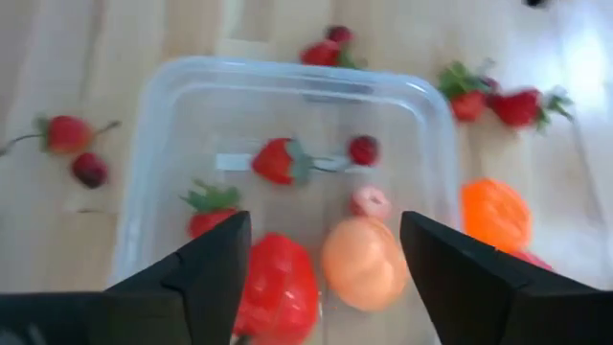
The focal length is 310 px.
Prompt: If the red fruit seen at (90, 172) were knocked directly away from the strawberry seen at (469, 102), would it slide toward the right or left edge of the picture?
Response: left

Prompt: Which is horizontally closer to the left edge of the image, the red fruit seen at (90, 172) or the strawberry seen at (469, 102)?
Response: the red fruit

